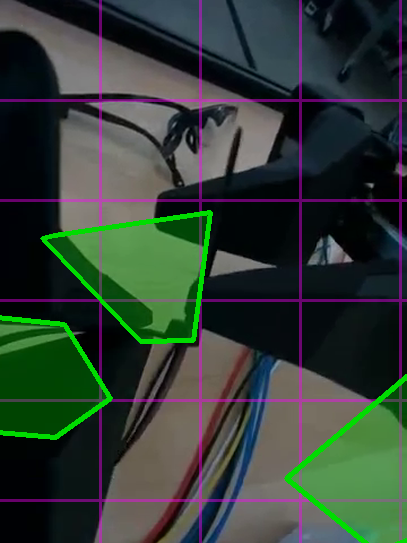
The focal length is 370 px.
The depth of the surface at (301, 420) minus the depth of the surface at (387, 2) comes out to -2.868 metres.
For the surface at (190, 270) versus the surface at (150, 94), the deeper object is the surface at (150, 94).
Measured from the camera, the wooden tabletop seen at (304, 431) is 0.221 metres away.
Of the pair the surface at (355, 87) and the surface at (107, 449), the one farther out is the surface at (355, 87).
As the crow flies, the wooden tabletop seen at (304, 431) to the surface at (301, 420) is 0.007 metres.
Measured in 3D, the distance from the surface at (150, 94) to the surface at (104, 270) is 0.177 metres.
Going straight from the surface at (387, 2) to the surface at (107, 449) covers 4.021 metres.
